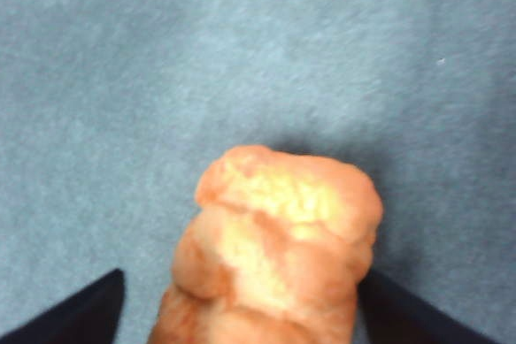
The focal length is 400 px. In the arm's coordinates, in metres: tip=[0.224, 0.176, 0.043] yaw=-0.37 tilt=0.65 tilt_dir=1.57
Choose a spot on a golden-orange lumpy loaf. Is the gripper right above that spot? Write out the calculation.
Golden-orange lumpy loaf: pixel (266, 274)
Going straight down, the gripper lands at: (243, 280)
Gap right in the image ≈ 0.011 m
Gap up in the image ≈ 0.001 m
Image right, in the arm's axes = (cos(yaw), sin(yaw)) = (cos(-0.37), sin(-0.37)) = (0.932, -0.362)
Image up, in the arm's axes = (-sin(yaw), cos(yaw)) = (0.362, 0.932)
Move = gap right × image right + gap up × image up = 0.011 × (0.932, -0.362) + 0.001 × (0.362, 0.932) = (0.011, -0.003) m
Goal = tip + move = (0.224, 0.176) + (0.011, -0.003) = (0.235, 0.173) m
Distance to move = √(0.011² + (-0.003)²) = 0.011 m
Lined up (within 0.02 m)? 0.011 < 0.02, so yes
